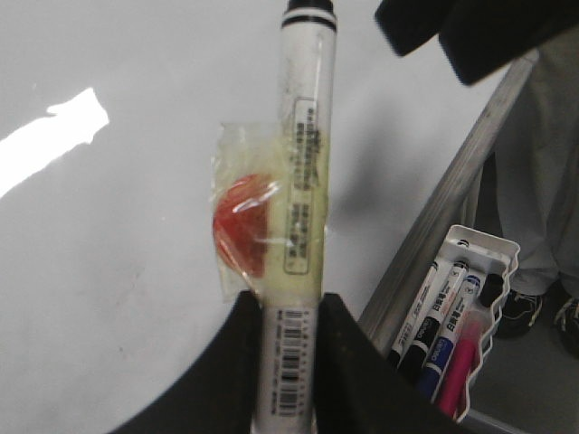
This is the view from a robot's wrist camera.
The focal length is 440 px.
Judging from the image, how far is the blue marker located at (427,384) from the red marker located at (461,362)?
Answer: 38mm
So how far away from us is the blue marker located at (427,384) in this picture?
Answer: 387mm
